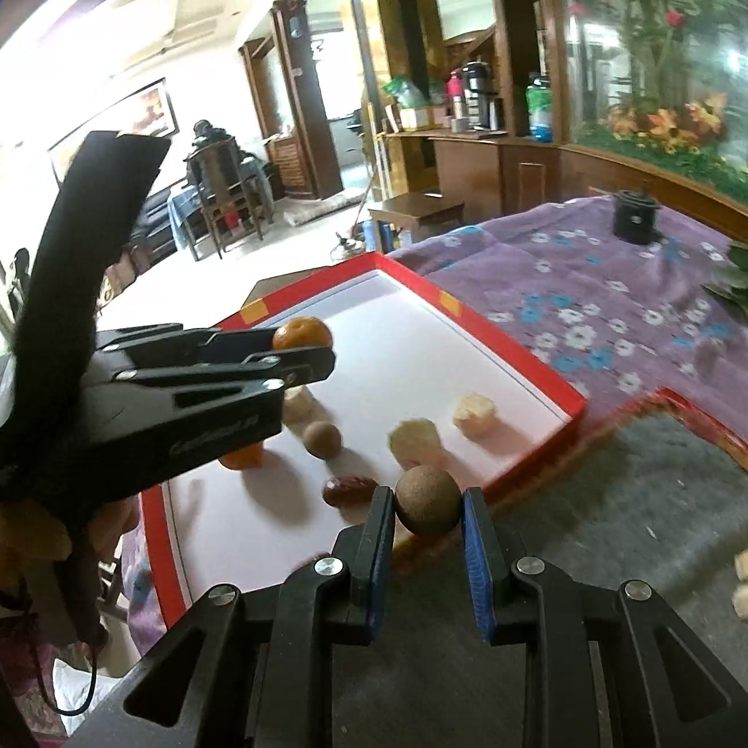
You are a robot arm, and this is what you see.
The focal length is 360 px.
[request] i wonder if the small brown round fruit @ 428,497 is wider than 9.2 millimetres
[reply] yes
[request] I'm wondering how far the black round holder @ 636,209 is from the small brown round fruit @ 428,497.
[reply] approximately 450 millimetres
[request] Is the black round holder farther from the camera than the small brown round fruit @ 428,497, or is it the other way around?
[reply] the black round holder
